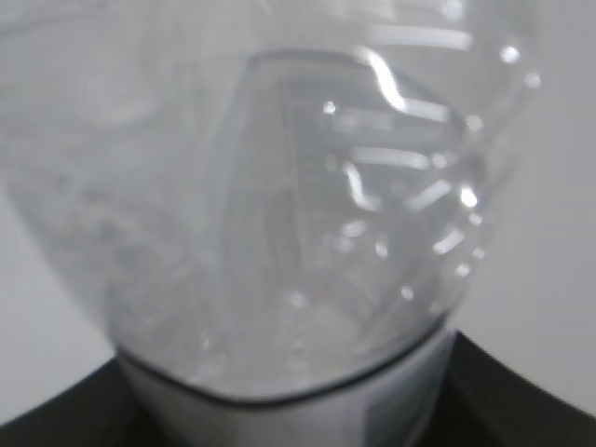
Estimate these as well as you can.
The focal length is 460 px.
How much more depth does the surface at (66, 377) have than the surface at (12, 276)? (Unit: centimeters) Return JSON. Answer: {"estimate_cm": 4.8}
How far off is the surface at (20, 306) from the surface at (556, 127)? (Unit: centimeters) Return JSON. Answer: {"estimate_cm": 37.3}
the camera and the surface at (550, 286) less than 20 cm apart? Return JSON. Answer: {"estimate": false}
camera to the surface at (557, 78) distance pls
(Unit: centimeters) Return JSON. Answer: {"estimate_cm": 33.3}
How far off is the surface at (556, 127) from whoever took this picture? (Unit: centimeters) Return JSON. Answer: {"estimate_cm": 32.0}
